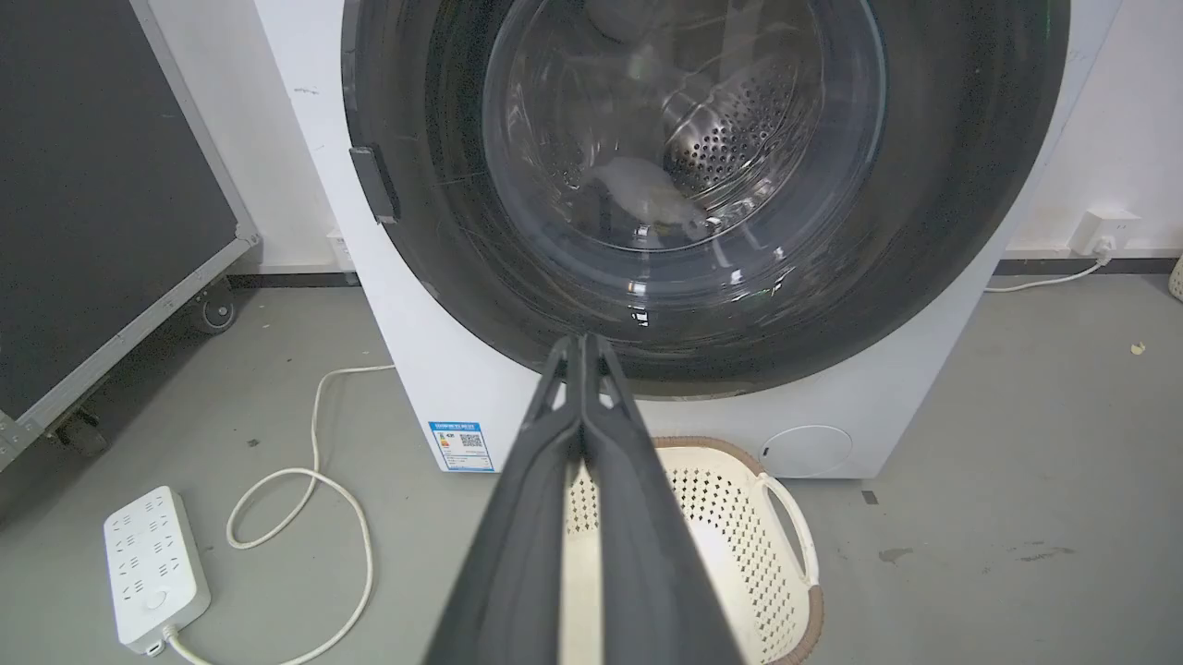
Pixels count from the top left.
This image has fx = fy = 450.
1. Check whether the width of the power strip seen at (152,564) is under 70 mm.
no
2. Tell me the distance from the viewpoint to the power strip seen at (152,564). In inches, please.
about 22.4 in
